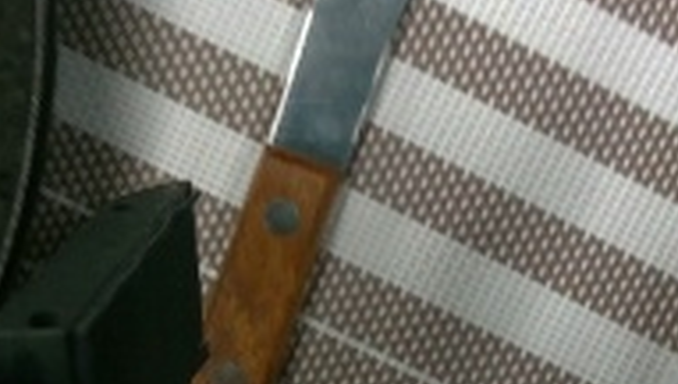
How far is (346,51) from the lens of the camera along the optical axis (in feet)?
0.435

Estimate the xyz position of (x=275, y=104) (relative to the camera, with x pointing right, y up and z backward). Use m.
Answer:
(-0.011, 0.016, -0.138)

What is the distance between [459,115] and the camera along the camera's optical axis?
0.136 m

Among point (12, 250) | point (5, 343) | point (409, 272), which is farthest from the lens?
point (409, 272)

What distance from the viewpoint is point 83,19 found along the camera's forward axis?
13.9 cm

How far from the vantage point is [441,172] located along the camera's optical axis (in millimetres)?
137

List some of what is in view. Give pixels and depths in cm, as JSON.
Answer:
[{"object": "knife", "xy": [321, 147], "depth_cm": 13.5}]

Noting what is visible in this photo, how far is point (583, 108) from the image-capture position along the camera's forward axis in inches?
5.29

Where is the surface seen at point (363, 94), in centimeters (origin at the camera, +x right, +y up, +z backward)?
(0.5, 1.7, -13.3)

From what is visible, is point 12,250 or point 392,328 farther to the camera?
point 392,328

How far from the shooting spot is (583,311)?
13.9cm

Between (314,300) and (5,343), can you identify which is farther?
(314,300)

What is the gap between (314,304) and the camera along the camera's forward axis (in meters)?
0.141

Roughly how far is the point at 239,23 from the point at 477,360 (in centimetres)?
7.5

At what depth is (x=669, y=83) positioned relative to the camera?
0.436 feet

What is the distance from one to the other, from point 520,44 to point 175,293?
7.8cm

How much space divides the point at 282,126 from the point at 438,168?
29 mm

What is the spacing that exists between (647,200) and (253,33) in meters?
0.077
